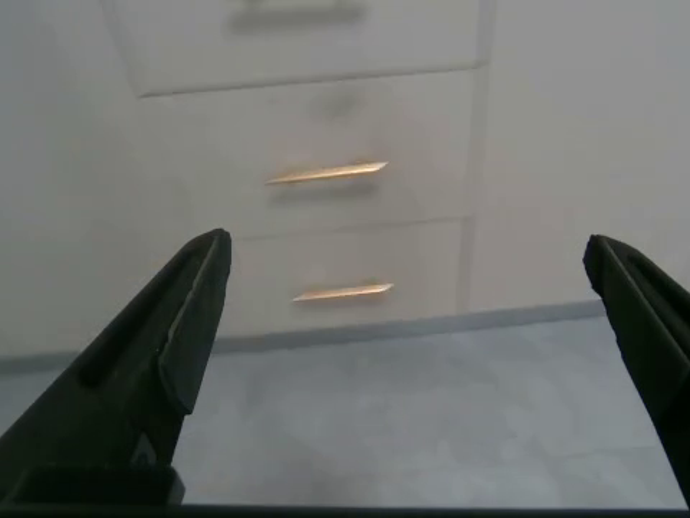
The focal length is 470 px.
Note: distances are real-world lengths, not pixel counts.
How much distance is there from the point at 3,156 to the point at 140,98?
0.21 meters

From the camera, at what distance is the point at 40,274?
2.559 feet

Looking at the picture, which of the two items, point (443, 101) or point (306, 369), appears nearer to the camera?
point (443, 101)

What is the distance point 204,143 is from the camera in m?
0.63

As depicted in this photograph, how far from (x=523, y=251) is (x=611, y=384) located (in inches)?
11.65

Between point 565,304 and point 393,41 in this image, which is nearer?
point 393,41

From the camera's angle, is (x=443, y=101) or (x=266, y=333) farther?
(x=266, y=333)

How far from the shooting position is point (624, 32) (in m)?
0.55

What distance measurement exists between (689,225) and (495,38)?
526 millimetres

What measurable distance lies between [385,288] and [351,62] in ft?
1.27

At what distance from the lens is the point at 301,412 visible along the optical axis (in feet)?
2.84

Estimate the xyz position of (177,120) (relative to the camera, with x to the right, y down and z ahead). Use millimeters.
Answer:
(-208, -174, 605)

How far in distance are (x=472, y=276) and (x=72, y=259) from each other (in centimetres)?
65.4

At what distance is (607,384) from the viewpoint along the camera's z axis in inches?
32.04

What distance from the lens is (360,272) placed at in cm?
80.2

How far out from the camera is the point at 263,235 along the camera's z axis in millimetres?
738

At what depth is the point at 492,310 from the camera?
90.1cm

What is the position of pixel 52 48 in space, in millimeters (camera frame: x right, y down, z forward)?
(-323, -234, 544)

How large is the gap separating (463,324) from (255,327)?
0.41 m

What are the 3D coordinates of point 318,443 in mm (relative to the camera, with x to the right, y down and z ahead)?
(-44, 320, 817)

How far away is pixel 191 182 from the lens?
2.183 ft
